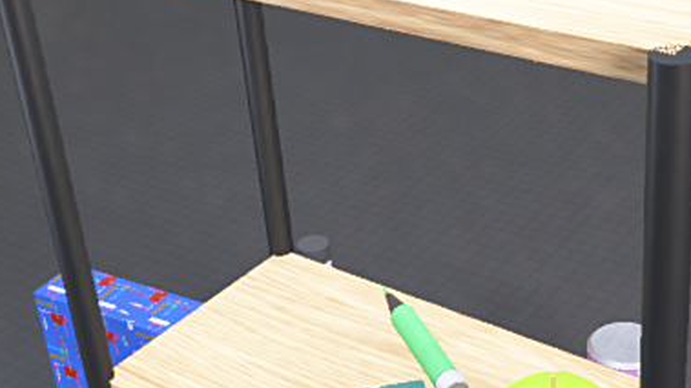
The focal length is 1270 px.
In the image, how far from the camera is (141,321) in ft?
3.821

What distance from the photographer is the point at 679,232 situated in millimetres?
500

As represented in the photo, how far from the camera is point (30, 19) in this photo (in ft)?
2.413

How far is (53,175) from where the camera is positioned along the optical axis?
2.562ft

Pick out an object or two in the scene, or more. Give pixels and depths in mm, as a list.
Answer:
- marker (427,350): 830 mm

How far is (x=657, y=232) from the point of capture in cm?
50.3

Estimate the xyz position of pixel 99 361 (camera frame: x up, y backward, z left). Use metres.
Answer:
(-0.112, -0.851, 0.164)

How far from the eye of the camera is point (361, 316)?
90.2 cm

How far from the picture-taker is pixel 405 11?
21.60 inches

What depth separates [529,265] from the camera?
154.6cm

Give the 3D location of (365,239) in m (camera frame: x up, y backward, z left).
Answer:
(-0.059, -1.634, -0.026)
